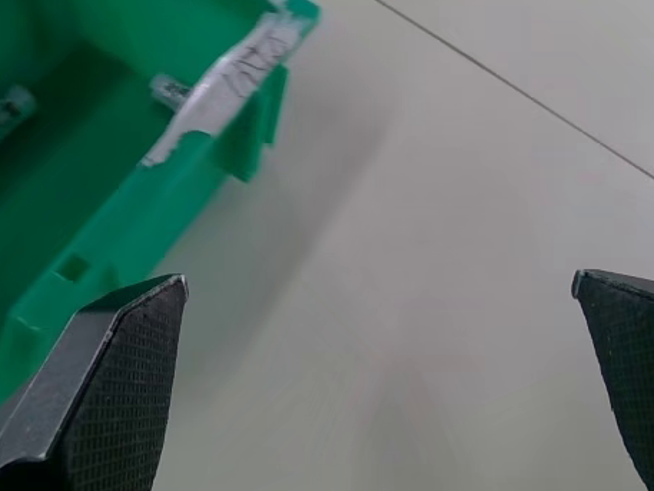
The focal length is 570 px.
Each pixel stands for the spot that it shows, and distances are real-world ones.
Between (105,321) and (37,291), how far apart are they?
0.088 m

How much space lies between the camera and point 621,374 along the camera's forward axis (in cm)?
8.9

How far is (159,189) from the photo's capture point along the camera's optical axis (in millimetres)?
170

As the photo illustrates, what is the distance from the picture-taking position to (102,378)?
0.064 m

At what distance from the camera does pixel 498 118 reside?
12.57 inches

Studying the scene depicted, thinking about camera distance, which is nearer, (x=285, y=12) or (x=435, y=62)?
(x=285, y=12)

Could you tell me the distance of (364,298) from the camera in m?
0.253

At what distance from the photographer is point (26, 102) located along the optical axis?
236mm

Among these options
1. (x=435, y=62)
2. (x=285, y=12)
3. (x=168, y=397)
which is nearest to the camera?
(x=168, y=397)

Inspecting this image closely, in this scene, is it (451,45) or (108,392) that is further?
(451,45)

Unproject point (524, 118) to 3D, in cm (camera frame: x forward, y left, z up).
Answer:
(32.4, -11.0, 7.1)

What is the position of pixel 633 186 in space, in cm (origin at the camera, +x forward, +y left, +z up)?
(32.1, -16.9, 3.2)

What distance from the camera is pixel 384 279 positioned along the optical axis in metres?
0.259

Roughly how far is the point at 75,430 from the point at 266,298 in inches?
7.28

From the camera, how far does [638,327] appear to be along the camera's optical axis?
8.4cm

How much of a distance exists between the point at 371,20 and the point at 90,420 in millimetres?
308

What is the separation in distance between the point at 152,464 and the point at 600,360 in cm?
7.4

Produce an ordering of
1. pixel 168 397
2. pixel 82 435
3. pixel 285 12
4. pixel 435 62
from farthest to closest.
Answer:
pixel 435 62 > pixel 285 12 > pixel 168 397 > pixel 82 435

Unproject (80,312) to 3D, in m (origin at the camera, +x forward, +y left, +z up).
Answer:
(0.074, 0.033, -0.009)

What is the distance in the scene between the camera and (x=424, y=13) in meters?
0.338

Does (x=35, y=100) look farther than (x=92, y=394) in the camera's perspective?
Yes

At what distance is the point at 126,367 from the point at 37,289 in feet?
0.294

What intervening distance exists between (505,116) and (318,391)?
0.190m
